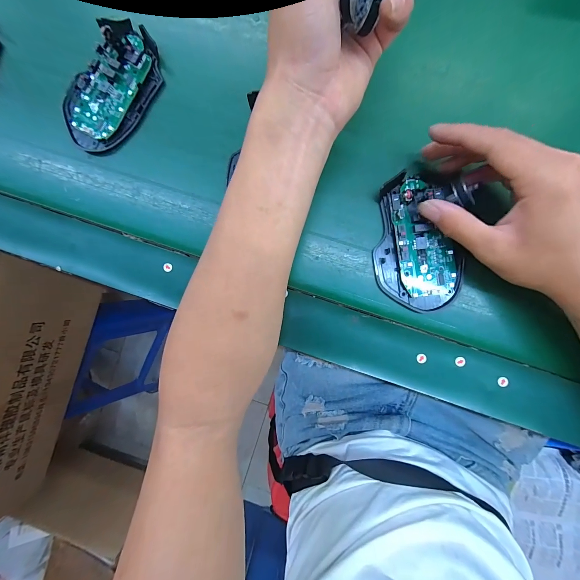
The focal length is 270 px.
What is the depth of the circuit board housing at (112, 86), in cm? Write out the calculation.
Edges: (141, 25), (88, 153)
Actual size ≈ 12.7 cm
Apparent size = √((141 − 88)² + (153 − 25)²) = 139 px
Distance from the camera = focal length × actual size ÷ apparent size = 270 × 12.7 ÷ 139 = 24.7 cm
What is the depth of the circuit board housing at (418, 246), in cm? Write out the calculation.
Edges: (423, 170), (422, 312)
Actual size ≈ 11.9 cm
Apparent size = √((423 − 422)² + (312 − 170)²) = 142 px
Distance from the camera = focal length × actual size ÷ apparent size = 270 × 11.9 ÷ 142 = 22.6 cm
